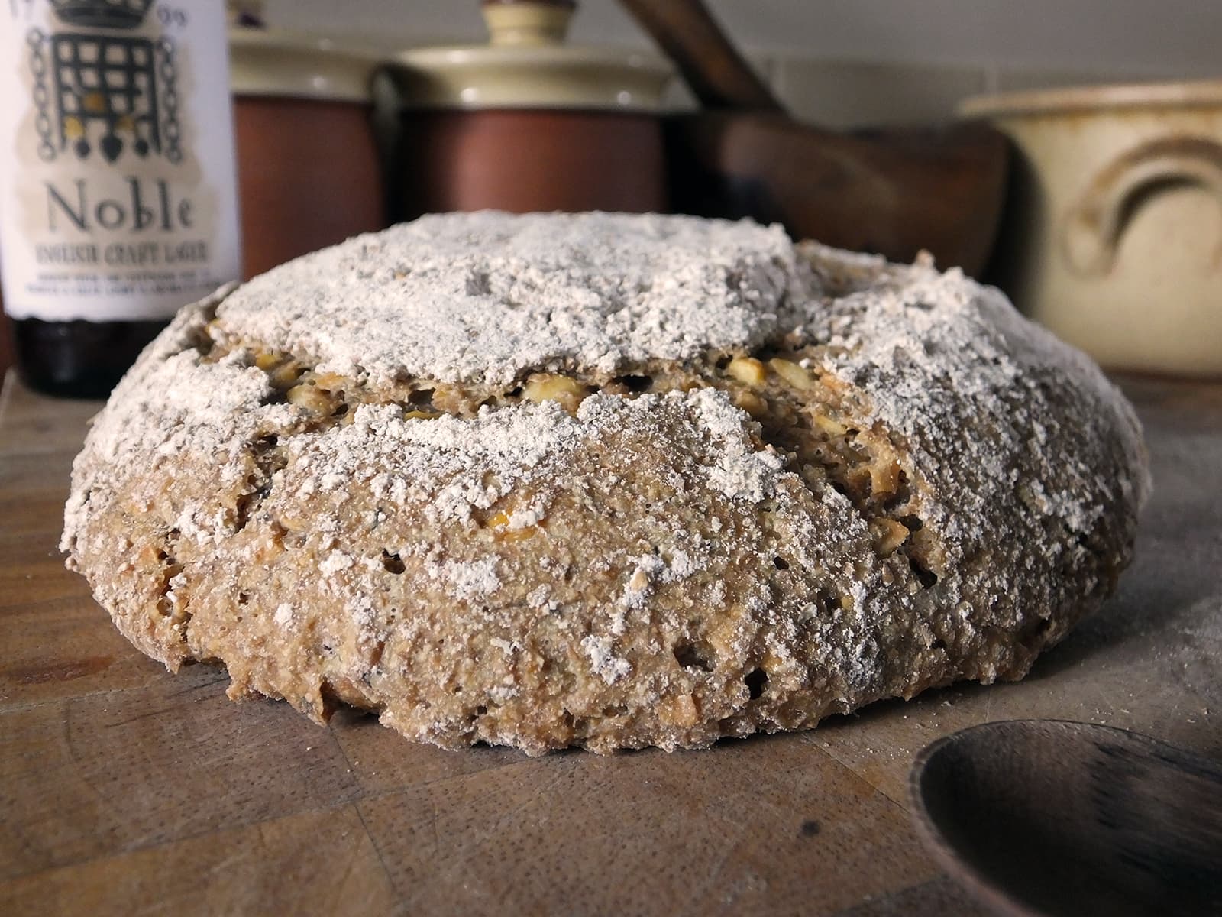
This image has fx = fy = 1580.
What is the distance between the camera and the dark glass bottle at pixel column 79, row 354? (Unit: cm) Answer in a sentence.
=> Along the camera's viewing axis, the dark glass bottle at pixel column 79, row 354 is 48.2 cm out.
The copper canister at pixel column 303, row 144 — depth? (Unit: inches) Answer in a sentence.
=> From the lens, the copper canister at pixel column 303, row 144 is about 20.3 in away.
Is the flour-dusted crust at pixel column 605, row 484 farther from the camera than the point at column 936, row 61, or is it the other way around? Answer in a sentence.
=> Checking the flour-dusted crust at pixel column 605, row 484 against the point at column 936, row 61, the farther from the camera turns out to be the point at column 936, row 61.
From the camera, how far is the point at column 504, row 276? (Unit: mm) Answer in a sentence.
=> From the viewpoint of this photo, the point at column 504, row 276 is 349 mm away.
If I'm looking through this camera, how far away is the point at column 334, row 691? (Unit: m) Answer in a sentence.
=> The distance from the camera to the point at column 334, row 691 is 0.313 m.
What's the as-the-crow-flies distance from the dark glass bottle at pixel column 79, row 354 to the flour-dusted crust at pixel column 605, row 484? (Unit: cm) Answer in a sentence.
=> Taking depth into account, the dark glass bottle at pixel column 79, row 354 and the flour-dusted crust at pixel column 605, row 484 are 23.4 cm apart.
